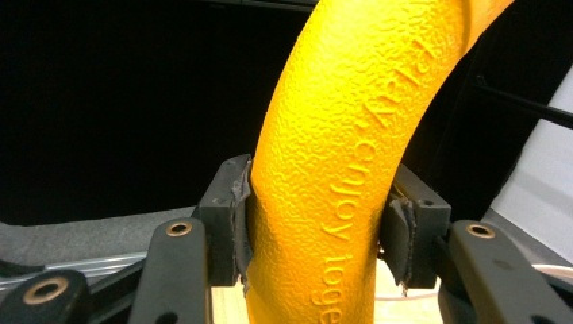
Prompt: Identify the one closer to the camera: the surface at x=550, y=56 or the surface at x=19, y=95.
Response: The surface at x=19, y=95

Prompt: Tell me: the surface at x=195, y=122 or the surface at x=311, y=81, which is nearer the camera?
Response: The surface at x=311, y=81

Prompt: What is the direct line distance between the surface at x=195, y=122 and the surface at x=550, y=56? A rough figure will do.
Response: 1315 mm

